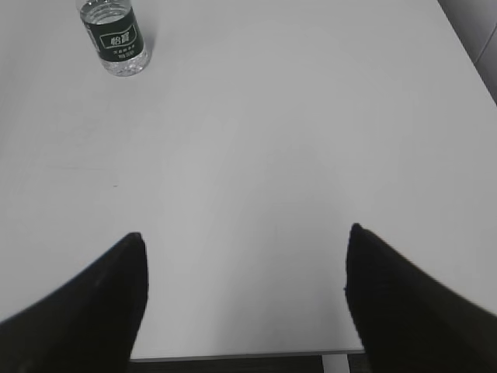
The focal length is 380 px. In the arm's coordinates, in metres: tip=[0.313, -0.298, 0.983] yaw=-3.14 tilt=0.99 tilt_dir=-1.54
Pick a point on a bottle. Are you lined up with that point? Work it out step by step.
Bottle: at (116, 35)
Spot straight below the gripper: (253, 349)
Gap right in the image: about -0.152 m
Gap up in the image: about 0.335 m
Image right, in the arm's axes = (cos(yaw), sin(yaw)) = (cos(-3.14), sin(-3.14)) = (-1.000, -0.002)
Image up, in the arm's axes = (-sin(yaw), cos(yaw)) = (0.002, -1.000)
Move = gap right * image right + gap up * image up = -0.152 * (-1.000, -0.002) + 0.335 * (0.002, -1.000) = (0.153, -0.335) m
Goal = tip + move = (0.313, -0.298) + (0.153, -0.335) = (0.466, -0.633) m
Length of the move = sqrt(0.153^2 + (-0.335)^2) = 0.368 m
Lined up (within 0.02 m)? 0.368 >= 0.02, so no
